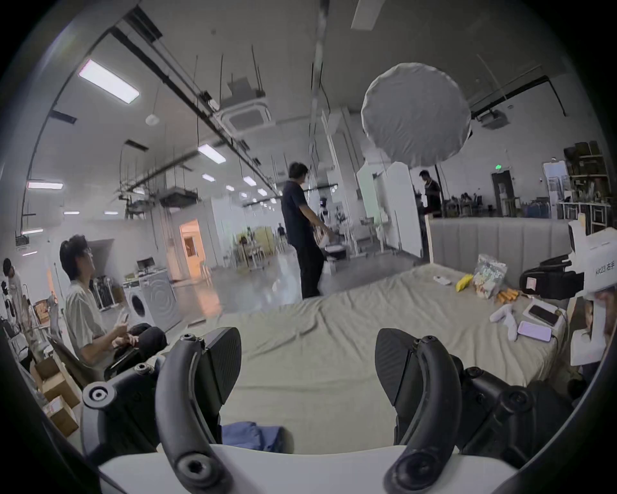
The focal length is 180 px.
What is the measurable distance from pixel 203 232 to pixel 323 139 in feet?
20.874

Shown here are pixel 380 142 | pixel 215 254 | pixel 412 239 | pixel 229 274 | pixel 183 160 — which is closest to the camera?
pixel 380 142

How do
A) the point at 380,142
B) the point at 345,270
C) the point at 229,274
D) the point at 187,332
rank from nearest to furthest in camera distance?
the point at 187,332
the point at 380,142
the point at 345,270
the point at 229,274

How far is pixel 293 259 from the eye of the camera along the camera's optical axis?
19.799 feet

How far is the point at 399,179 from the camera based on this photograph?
2922mm

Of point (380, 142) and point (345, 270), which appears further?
point (345, 270)

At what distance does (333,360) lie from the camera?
59.4 centimetres

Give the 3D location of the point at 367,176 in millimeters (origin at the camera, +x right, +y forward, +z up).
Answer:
(1442, 4171, 1770)

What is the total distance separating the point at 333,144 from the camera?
5.968 m

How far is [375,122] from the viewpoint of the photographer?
110.4 centimetres

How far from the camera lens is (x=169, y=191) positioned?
5.289m

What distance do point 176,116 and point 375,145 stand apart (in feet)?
19.716

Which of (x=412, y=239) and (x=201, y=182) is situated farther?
(x=201, y=182)

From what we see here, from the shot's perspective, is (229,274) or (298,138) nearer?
(229,274)

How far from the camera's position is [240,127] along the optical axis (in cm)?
307.1

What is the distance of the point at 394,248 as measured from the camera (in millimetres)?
4068

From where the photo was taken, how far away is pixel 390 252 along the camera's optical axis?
13.003ft

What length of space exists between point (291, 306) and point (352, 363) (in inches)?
26.52

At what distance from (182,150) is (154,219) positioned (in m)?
3.061

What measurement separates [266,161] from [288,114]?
121.29 inches

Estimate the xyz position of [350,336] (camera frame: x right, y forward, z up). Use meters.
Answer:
(0.179, 0.722, -0.383)

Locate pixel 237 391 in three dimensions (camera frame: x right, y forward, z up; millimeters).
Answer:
(-253, 485, -509)

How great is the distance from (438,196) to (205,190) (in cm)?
866.3
